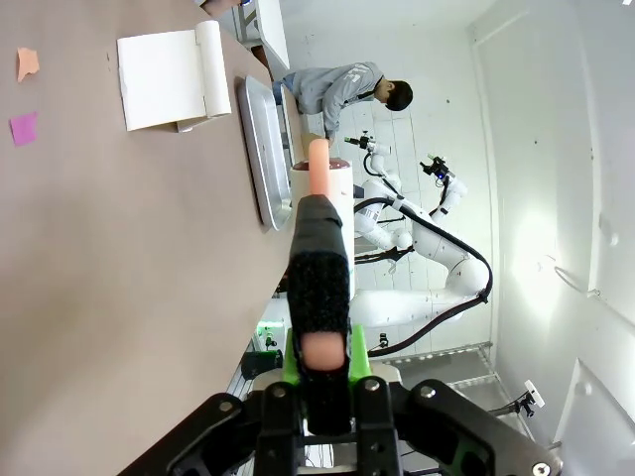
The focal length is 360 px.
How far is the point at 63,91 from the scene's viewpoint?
211mm

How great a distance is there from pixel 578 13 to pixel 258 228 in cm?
262.0

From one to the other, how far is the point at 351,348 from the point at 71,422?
0.218 m

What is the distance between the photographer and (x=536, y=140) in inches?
103.93

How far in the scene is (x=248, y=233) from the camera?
0.694m

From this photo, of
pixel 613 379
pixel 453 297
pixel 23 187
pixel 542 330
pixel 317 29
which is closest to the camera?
pixel 23 187

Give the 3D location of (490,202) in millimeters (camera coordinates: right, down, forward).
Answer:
(1947, -634, 3875)

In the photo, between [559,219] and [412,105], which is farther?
[412,105]

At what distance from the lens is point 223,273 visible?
0.539 m

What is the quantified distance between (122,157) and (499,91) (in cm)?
381.8

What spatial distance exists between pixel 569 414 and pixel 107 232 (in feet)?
10.785

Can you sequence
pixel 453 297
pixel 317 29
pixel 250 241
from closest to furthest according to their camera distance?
pixel 250 241 < pixel 453 297 < pixel 317 29

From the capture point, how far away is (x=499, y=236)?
381.0 cm

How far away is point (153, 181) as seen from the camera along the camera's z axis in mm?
358

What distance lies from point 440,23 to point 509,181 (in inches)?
77.24

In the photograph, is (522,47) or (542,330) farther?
(542,330)

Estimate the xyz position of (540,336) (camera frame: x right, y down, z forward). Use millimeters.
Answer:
(2023, 750, 2895)

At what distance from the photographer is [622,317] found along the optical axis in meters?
1.714

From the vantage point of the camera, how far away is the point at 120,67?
0.286 m

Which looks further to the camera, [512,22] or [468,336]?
[468,336]

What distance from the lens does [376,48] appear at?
140.89 inches

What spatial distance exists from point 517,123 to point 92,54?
11.654ft

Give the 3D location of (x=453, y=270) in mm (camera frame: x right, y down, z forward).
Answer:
(401, 42, 1063)
